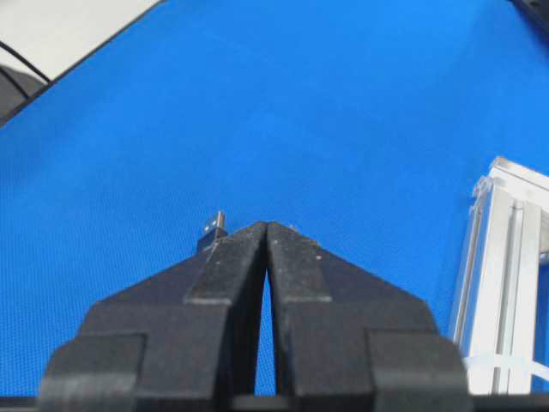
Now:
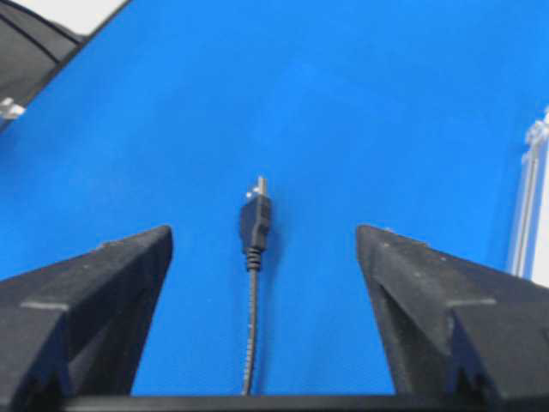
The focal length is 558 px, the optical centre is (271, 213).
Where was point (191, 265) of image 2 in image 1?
hidden
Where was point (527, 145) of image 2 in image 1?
[474, 198]
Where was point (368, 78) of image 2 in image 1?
[327, 130]
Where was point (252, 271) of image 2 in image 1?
hidden
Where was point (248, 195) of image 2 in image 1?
[206, 228]
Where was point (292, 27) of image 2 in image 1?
[258, 80]
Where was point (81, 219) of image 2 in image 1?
[37, 243]
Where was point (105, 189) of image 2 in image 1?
[63, 216]
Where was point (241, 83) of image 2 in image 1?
[205, 127]
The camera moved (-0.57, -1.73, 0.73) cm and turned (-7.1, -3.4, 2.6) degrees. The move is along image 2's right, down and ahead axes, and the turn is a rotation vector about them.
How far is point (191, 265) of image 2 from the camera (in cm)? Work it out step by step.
Match in image 1: hidden, so can't triangulate
Depth by eye ≈ 25.5 cm
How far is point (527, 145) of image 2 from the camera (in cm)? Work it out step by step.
Match in image 1: (474, 198)
Lens distortion: small
Without the rotation = (474, 198) rotated by (7.1, 3.4, -2.6) degrees = (513, 117)
Parallax in y = 117 - 145 = -28 px
Pixels from centre = 117 - 213 = -96 px
Depth = (focal length × move down - pixels from centre × move ahead) / parallax = (558 × (-1.73) - (-96) × 0.73) / (-28) = (-965.34 - (-70.08)) / (-28) = -895.26 / (-28) = 32.0 cm
